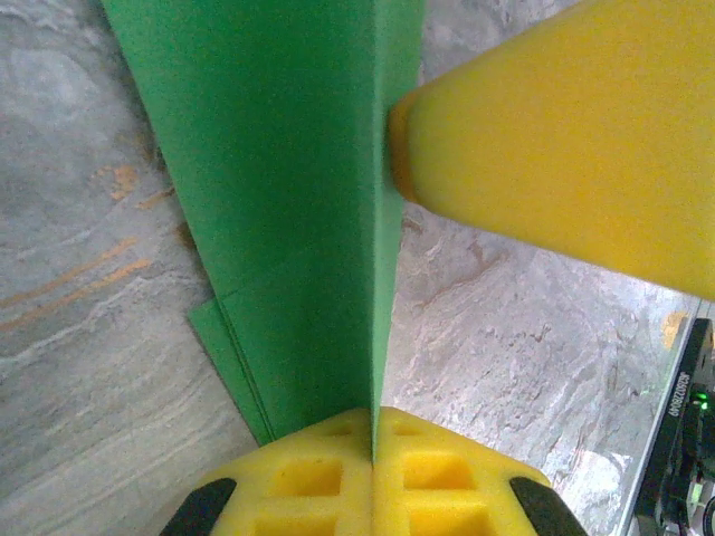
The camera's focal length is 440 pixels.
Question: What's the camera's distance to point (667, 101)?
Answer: 1.5 inches, roughly.

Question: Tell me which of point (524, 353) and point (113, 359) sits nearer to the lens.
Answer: That would be point (113, 359).

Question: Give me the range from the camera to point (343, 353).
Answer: I'd estimate 3.5 inches.

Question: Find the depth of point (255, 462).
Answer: I'd estimate 2.7 inches.

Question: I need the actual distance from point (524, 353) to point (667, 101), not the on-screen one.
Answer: The distance is about 4.9 inches.

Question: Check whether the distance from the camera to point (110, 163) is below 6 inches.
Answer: Yes.

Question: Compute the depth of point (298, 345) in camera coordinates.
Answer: It's 3.3 inches away.

